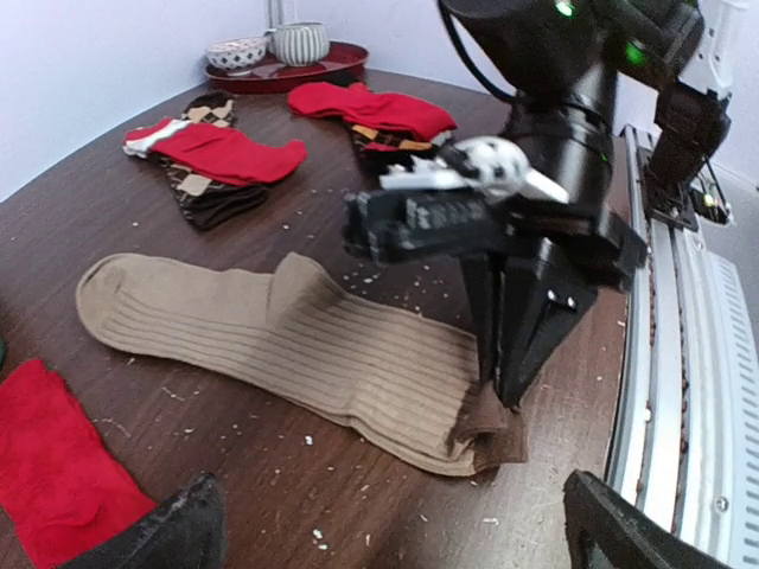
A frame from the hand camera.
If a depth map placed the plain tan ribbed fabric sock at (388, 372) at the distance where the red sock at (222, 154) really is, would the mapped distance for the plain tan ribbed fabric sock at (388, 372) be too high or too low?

too high

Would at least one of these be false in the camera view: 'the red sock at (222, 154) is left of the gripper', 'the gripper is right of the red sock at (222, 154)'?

no

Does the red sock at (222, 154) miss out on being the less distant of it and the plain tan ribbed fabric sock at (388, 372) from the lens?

yes

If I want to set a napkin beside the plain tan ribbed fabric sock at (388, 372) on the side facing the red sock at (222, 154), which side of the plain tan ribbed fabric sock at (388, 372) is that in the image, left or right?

left

